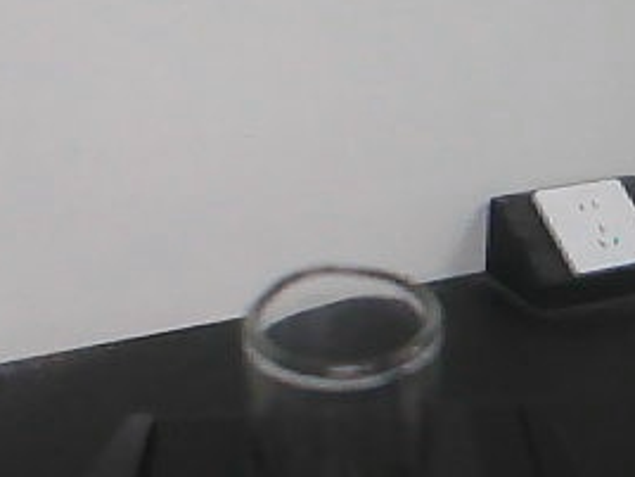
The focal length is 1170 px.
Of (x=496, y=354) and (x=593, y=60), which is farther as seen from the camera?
(x=593, y=60)

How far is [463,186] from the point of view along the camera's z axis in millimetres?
969

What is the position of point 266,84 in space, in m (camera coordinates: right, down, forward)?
(-0.038, -0.115, 0.871)

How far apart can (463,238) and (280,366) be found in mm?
901

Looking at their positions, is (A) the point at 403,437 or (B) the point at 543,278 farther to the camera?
(B) the point at 543,278

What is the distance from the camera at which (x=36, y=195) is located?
83.5 centimetres

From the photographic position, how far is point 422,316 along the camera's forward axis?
0.331ft

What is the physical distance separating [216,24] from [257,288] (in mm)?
214

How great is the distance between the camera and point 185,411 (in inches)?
31.47

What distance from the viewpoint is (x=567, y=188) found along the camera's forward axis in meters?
0.988

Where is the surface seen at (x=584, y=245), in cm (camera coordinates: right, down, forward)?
(21.8, 0.6, 95.3)

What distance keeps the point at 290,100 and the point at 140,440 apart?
2.563ft

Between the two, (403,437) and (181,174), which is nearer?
(403,437)

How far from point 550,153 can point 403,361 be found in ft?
3.013

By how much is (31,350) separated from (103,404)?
0.100m

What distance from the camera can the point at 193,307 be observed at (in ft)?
3.003

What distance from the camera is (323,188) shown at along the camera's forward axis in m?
0.921

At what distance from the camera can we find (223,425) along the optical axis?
114mm

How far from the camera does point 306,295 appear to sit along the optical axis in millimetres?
106

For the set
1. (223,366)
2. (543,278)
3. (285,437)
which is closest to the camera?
(285,437)

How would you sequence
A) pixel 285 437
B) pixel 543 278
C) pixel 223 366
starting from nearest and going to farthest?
pixel 285 437
pixel 223 366
pixel 543 278

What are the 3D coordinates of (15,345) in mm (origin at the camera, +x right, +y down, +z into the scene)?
(-223, 79, 871)

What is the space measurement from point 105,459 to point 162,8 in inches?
29.10
